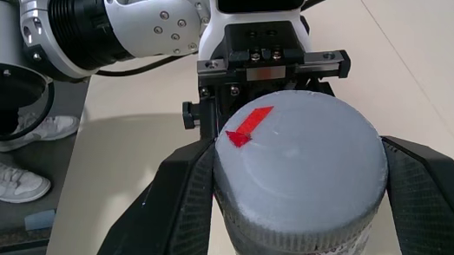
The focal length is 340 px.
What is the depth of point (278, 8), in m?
0.171
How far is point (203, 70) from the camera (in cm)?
15.9
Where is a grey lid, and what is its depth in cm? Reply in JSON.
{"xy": [301, 187], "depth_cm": 8.6}
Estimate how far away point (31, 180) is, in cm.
102.0
